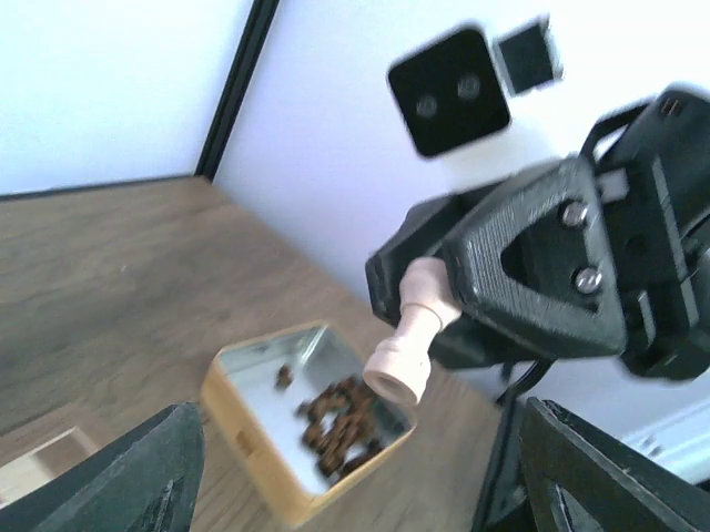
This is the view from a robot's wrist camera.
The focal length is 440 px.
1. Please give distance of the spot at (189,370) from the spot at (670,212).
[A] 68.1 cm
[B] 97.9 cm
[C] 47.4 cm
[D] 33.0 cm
C
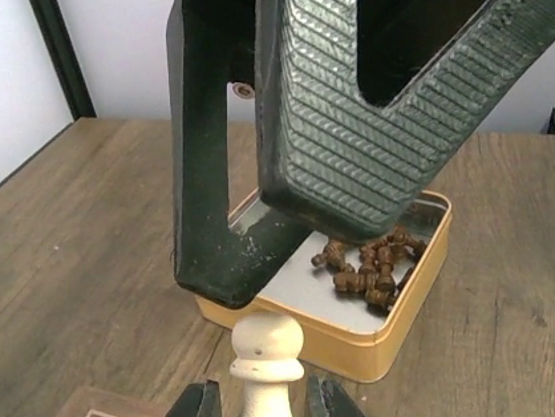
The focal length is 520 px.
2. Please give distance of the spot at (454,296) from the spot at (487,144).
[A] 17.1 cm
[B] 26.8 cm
B
